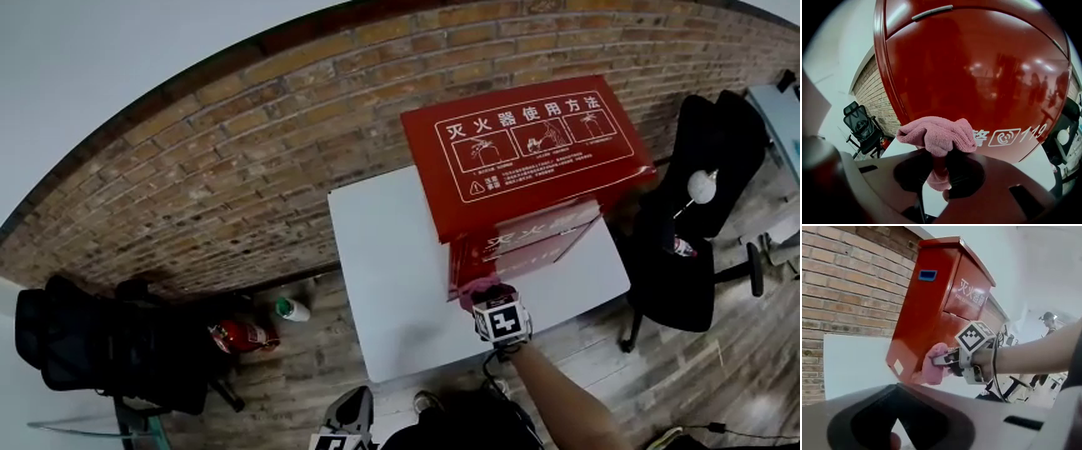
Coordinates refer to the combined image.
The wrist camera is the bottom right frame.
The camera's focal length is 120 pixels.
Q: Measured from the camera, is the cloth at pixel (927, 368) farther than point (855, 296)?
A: No.
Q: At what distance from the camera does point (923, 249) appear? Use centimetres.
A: 38.9
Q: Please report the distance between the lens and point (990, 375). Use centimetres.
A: 33.8
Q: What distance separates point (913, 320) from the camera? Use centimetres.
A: 41.2
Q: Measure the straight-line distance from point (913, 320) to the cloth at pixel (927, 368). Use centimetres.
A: 16.8
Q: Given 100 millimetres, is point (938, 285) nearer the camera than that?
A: No.
